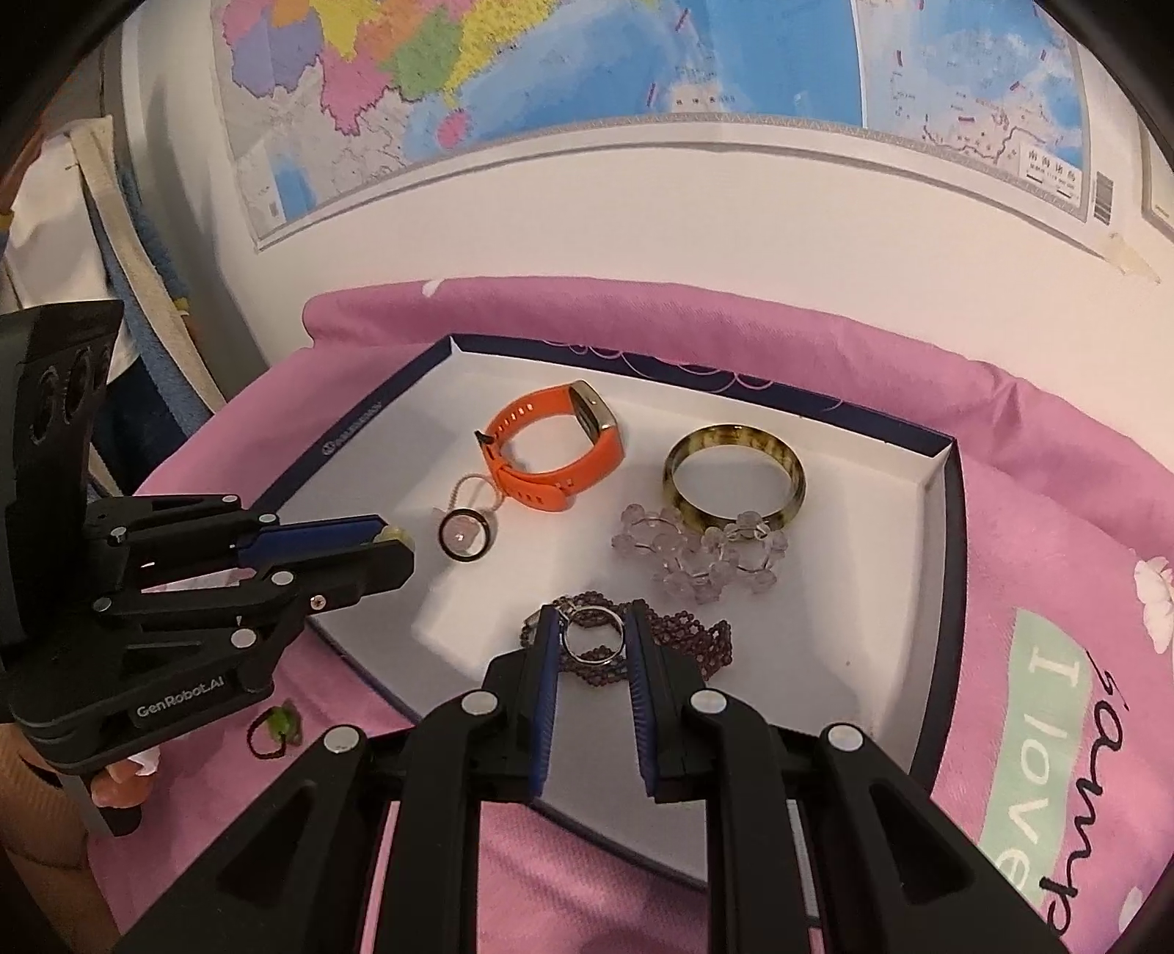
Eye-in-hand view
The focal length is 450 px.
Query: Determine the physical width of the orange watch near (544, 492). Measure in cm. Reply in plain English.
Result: I'd estimate 5.9 centimetres.
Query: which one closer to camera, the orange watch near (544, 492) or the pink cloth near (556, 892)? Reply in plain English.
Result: I'd say the pink cloth.
